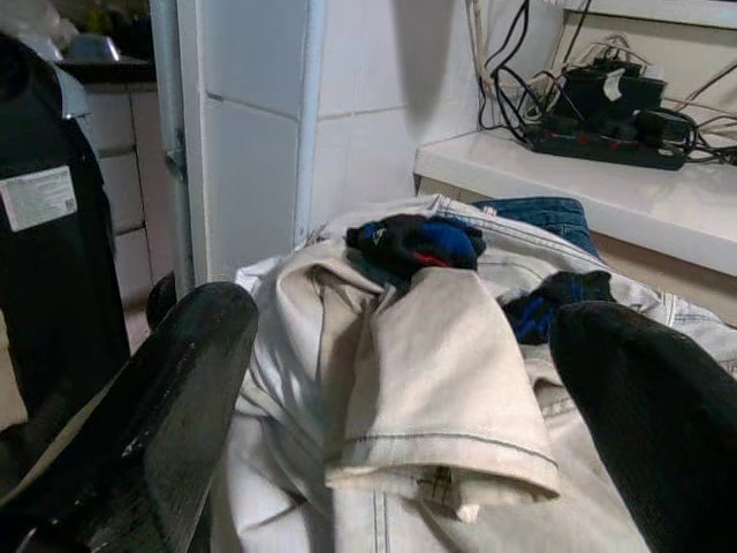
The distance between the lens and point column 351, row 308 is 12.8 inches.
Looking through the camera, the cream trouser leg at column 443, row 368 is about 7.9 inches away.
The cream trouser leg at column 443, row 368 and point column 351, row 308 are 5.3 inches apart.
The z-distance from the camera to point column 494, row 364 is 7.8 inches.
